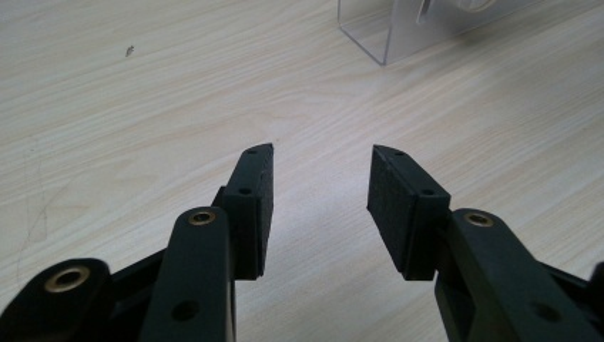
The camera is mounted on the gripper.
| depth at pixel <459, 187> (inches) | 7.0 |
| depth at pixel <419, 188> (inches) | 3.2 |
| depth at pixel <220, 99> (inches) | 8.9 |
| depth at pixel <298, 70> (inches) | 9.5 |
| depth at pixel <413, 251> (inches) | 3.3 |
| depth at pixel <326, 265> (inches) | 6.1 |
| measured distance pixel <583, 49> to pixel <220, 99> (inches) | 11.1 |
